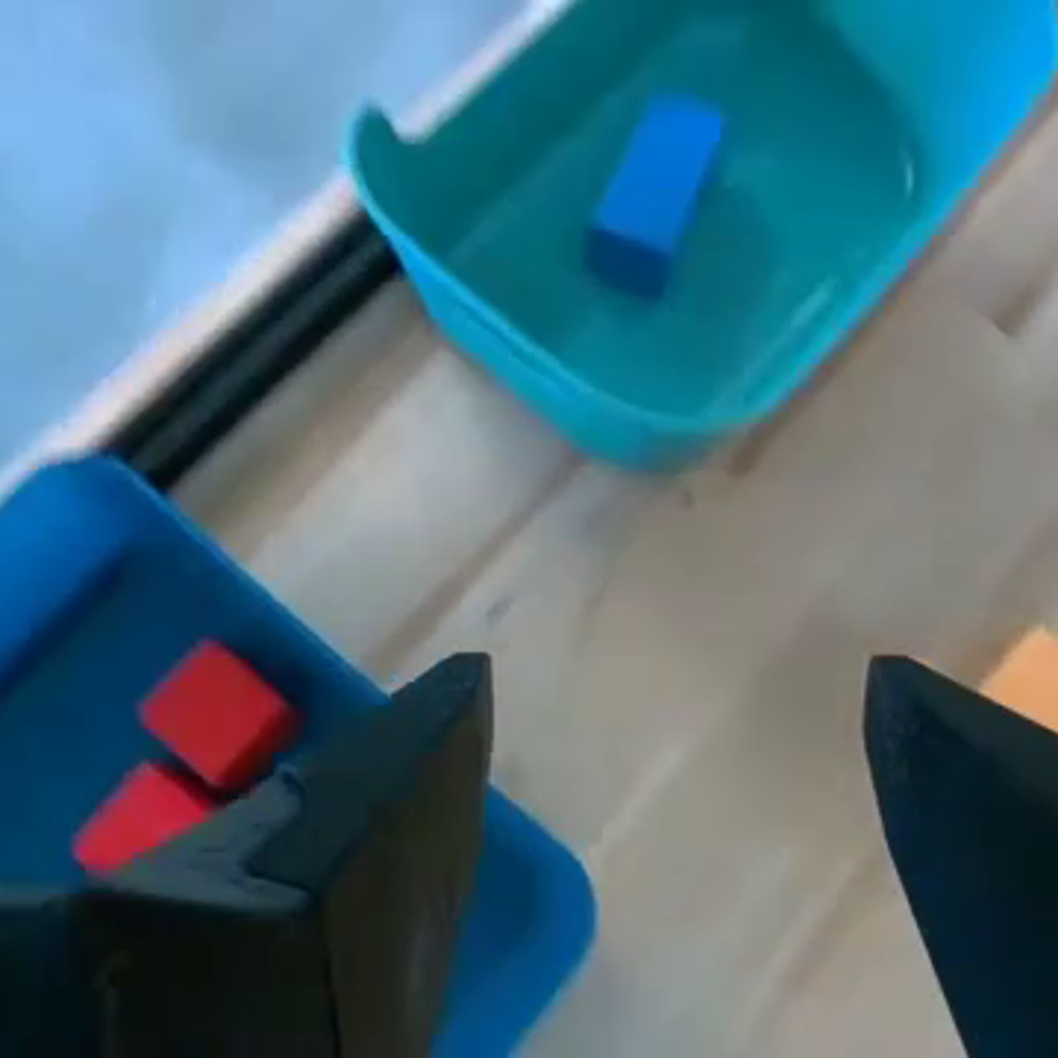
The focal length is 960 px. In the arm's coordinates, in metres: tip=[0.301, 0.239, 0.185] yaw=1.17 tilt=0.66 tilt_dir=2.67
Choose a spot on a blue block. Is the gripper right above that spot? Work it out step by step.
Blue block: pixel (659, 183)
Going straight down, the gripper lands at: (611, 791)
Offset right in the image: about 0.014 m
Offset up in the image: about 0.192 m
Image right, in the arm's axes = (cos(yaw), sin(yaw)) = (cos(1.17), sin(1.17)) = (0.390, 0.921)
Image up, in the arm's axes = (-sin(yaw), cos(yaw)) = (-0.921, 0.390)
Move = offset right * image right + offset up * image up = 0.014 * (0.390, 0.921) + 0.192 * (-0.921, 0.390) = (-0.171, 0.088) m
New position = tip + move = (0.301, 0.239) + (-0.171, 0.088) = (0.130, 0.327) m
Length of the move = sqrt((-0.171)^2 + 0.088^2) = 0.192 m
Lined up (within 0.02 m)? 0.192 >= 0.02, so no
